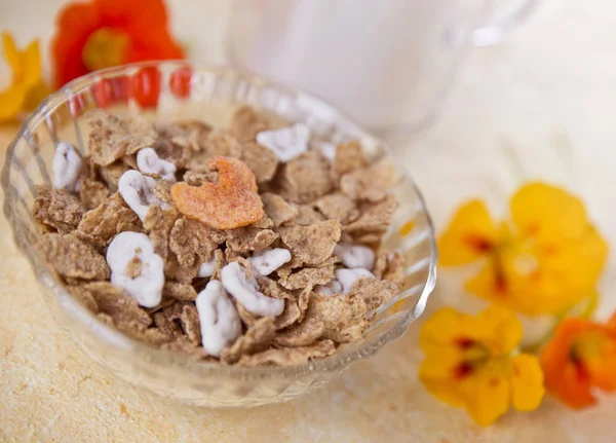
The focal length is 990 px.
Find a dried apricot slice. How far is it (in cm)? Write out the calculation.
Position in the image: (222, 196)
Endpoints: (174, 201), (257, 193)
Span in the image = sqrt((257 - 174)^2 + (201 - 193)^2) = 83 px
Actual span ≈ 2.4 cm
Distance = focal length * actual span / span in the image = 990 * 2.4 / 83 = 28.6 cm
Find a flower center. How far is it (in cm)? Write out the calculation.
Position in the image: (105, 49)
Endpoints: (83, 61), (128, 37)
Span in the image = sqrt((128 - 83)^2 + (61 - 37)^2) = 51 px
Actual span ≈ 1.8 cm
Distance = focal length * actual span / span in the image = 990 * 1.8 / 51 = 34.9 cm
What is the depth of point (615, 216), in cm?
39.8
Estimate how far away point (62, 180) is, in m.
0.286
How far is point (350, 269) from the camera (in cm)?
28.9
